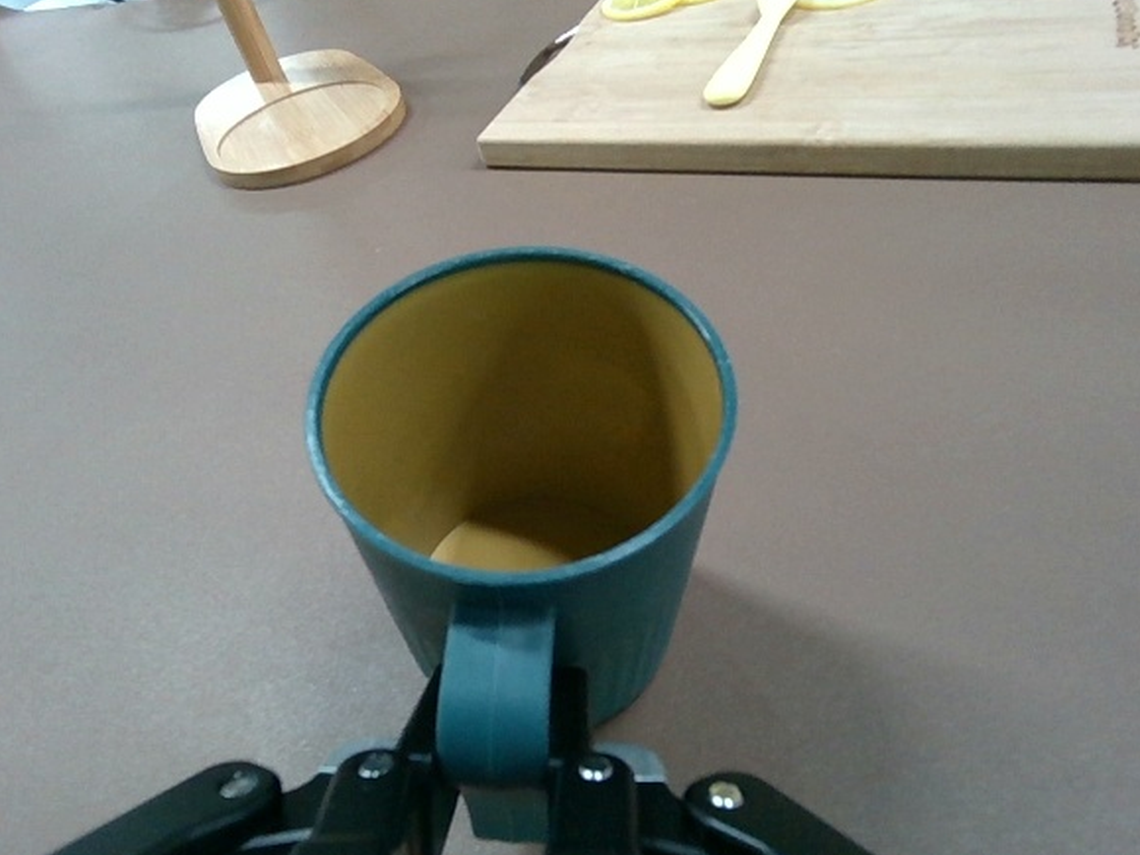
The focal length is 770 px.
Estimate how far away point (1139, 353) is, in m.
0.251
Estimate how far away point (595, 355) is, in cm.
19.5
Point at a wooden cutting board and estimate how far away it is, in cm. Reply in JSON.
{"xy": [971, 73], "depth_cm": 36.2}
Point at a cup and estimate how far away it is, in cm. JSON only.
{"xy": [520, 418], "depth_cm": 21.5}
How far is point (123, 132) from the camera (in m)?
0.607
